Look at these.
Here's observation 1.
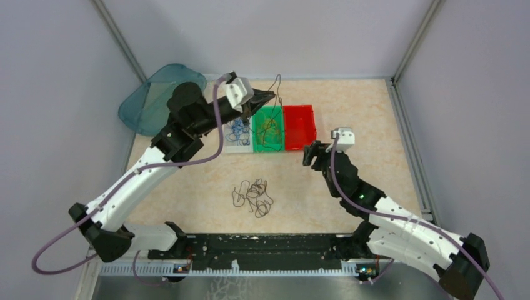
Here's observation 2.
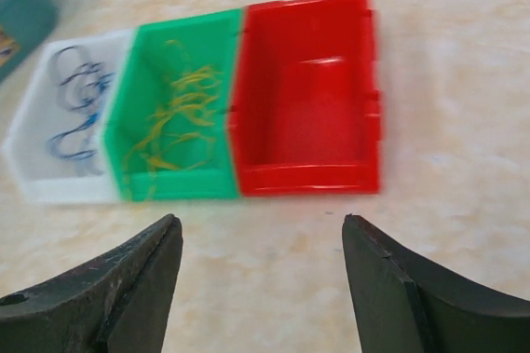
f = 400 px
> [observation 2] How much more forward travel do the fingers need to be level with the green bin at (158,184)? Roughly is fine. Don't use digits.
fourteen centimetres
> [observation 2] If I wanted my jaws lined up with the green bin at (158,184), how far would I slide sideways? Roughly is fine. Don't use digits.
left: ten centimetres
